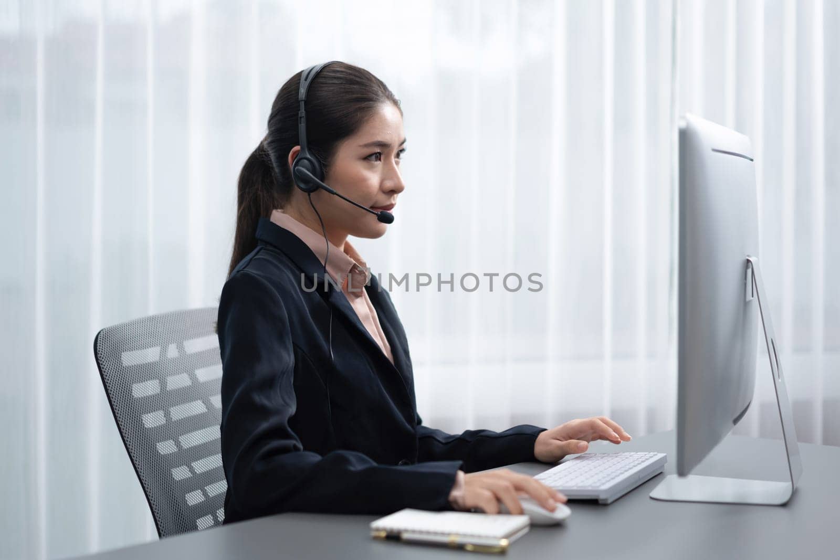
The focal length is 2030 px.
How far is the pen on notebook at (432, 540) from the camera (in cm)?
235.7
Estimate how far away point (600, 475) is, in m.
2.64
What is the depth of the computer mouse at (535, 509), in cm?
242.8
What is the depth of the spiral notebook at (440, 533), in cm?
237.5
